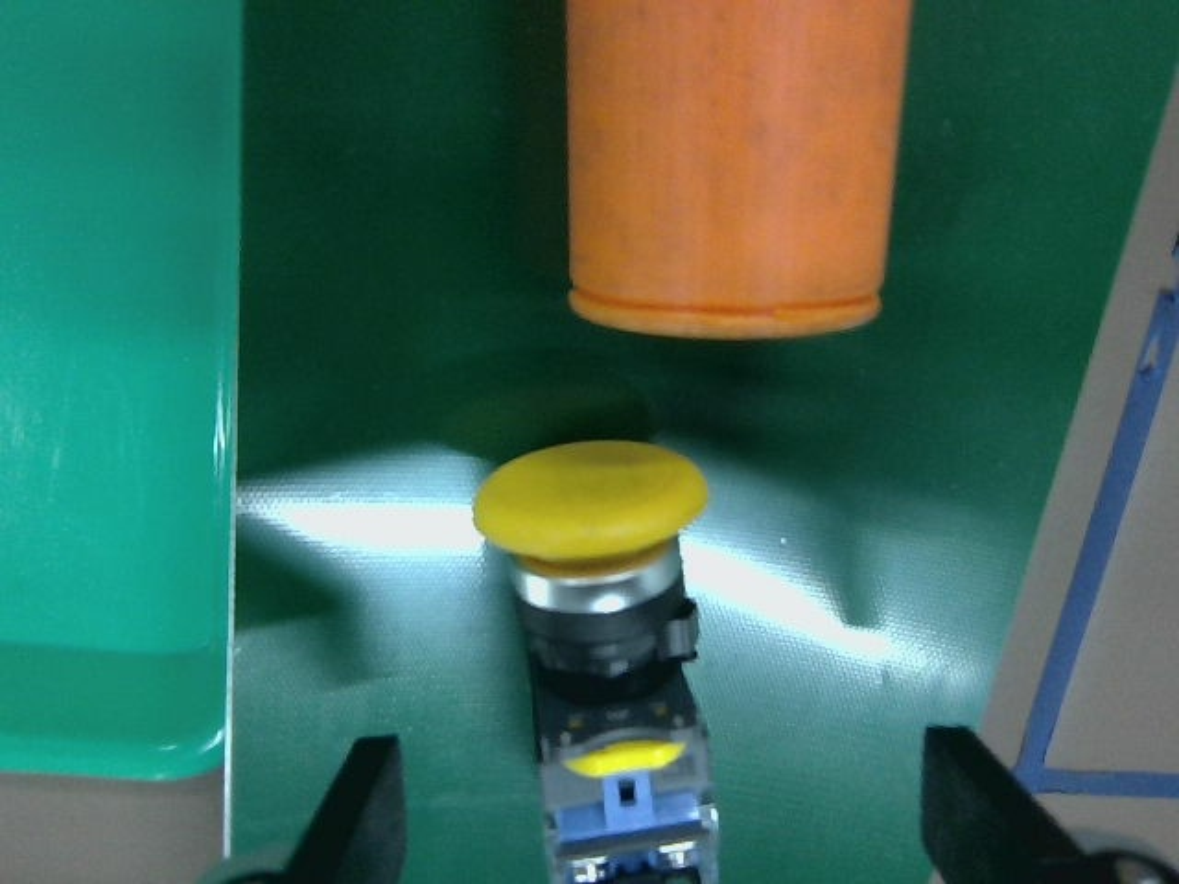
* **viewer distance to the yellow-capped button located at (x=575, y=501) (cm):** 13.3
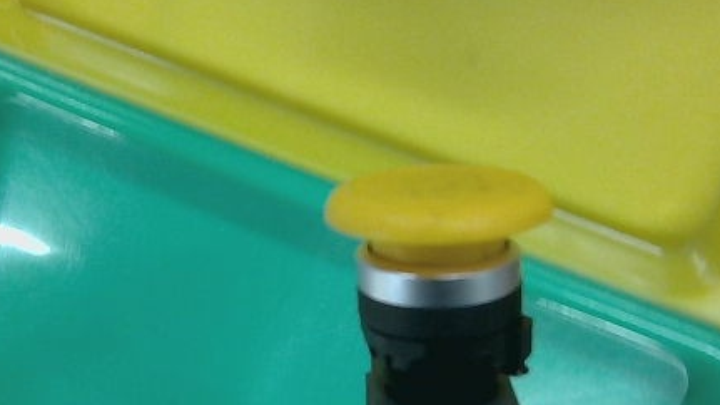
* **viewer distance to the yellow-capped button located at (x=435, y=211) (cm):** 12.5
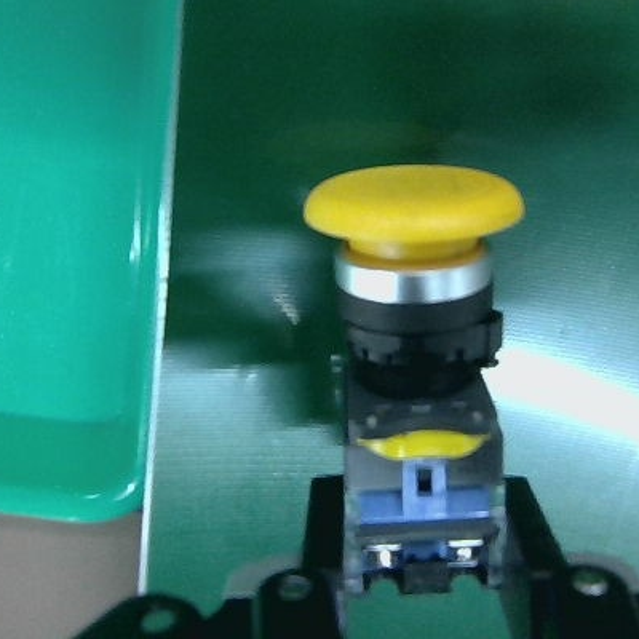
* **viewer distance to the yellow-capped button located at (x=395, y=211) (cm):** 12.1
